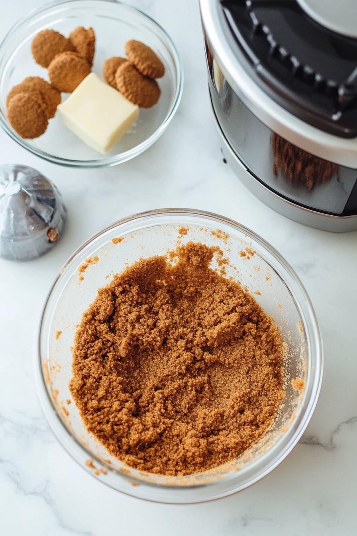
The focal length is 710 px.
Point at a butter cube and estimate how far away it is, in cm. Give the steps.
Position in the image: (98, 113)
Edge pixels: (71, 93), (124, 132)
Apparent span = √((124 - 71)² + (132 - 93)²) = 66 px
True span ≈ 5.1 cm
Depth = focal length × true span / apparent span = 710 × 5.1 / 66 = 54.9 cm
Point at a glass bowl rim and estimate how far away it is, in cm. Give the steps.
Position in the image: (314, 373)
Edge pixels: (36, 353), (322, 369)
Apparent span = √((322 - 36)² + (369 - 353)²) = 286 px
True span ≈ 20.8 cm
Depth = focal length × true span / apparent span = 710 × 20.8 / 286 = 51.6 cm
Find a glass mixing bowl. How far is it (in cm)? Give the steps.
Position in the image: (251, 277)
Edge pixels: (60, 270), (305, 427)
Apparent span = √((305 - 60)² + (427 - 270)²) = 291 px
True span ≈ 21.6 cm
Depth = focal length × true span / apparent span = 710 × 21.6 / 291 = 52.7 cm
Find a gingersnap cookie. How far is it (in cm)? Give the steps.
Position in the image: (137, 86)
Edge pixels: (117, 69), (155, 103)
Apparent span = √((155 - 117)² + (103 - 69)²) = 51 px
True span ≈ 4.1 cm
Depth = focal length × true span / apparent span = 710 × 4.1 / 51 = 57.1 cm
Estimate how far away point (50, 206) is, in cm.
54.1
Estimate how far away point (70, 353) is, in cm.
53.2
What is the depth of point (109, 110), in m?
0.553
